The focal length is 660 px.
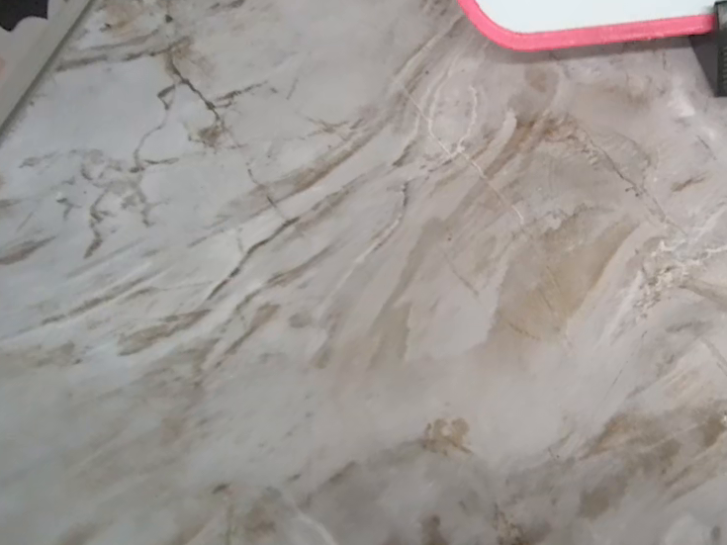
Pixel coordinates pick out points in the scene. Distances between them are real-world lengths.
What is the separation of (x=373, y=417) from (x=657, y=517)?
0.267 feet

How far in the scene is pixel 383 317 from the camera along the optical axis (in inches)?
8.34

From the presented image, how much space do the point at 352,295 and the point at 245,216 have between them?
55 millimetres

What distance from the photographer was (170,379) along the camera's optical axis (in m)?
0.222

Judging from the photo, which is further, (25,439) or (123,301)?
(123,301)

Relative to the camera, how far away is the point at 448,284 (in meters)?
0.212

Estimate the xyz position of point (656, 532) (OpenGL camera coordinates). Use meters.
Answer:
(0.070, -0.060, -0.149)

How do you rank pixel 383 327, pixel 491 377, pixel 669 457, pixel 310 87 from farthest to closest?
pixel 310 87
pixel 383 327
pixel 491 377
pixel 669 457

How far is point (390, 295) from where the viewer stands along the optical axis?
0.216m

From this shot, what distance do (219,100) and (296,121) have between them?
3.7 centimetres

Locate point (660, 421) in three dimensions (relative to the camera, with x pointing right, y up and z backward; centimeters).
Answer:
(7.8, -3.8, -16.4)

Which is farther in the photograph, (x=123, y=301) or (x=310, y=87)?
(x=310, y=87)

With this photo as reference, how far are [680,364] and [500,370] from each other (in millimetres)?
51

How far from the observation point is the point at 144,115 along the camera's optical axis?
0.302m

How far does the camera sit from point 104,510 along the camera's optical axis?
0.203 meters

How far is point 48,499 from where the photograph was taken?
21.0cm

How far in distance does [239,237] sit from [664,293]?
142 millimetres

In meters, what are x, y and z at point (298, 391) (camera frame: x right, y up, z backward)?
(-0.016, -0.032, -0.206)

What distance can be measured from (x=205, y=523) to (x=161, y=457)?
25 millimetres

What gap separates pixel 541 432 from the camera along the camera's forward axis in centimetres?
17.4

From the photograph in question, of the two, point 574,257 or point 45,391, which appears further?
point 45,391

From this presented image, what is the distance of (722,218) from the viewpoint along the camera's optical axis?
194mm

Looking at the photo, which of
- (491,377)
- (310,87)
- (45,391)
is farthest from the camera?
(310,87)
